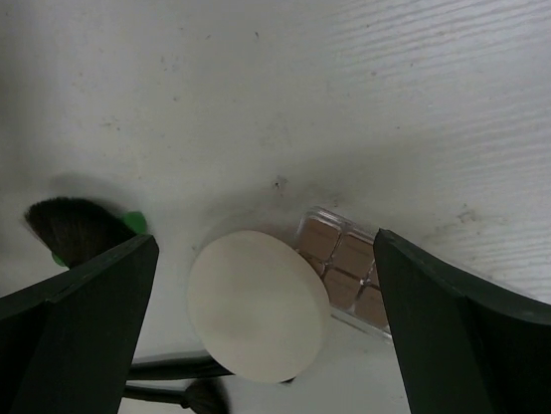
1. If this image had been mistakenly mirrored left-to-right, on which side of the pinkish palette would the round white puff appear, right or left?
right
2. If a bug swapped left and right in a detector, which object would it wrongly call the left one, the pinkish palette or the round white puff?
the pinkish palette
